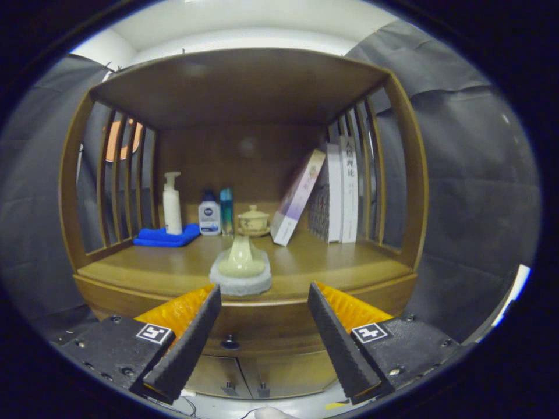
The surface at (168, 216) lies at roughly 41.7 centimeters from the camera.
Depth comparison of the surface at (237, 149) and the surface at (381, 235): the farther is the surface at (237, 149).
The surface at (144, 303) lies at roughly 15.5 centimeters from the camera.
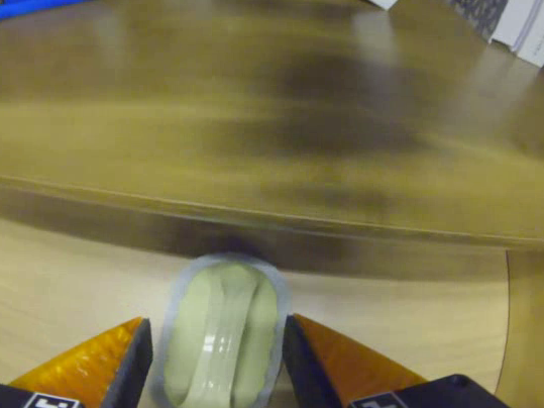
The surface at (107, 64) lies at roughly 14.0 centimeters from the camera.
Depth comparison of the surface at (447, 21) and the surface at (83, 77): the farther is the surface at (447, 21).
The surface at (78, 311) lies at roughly 17.5 centimeters from the camera.
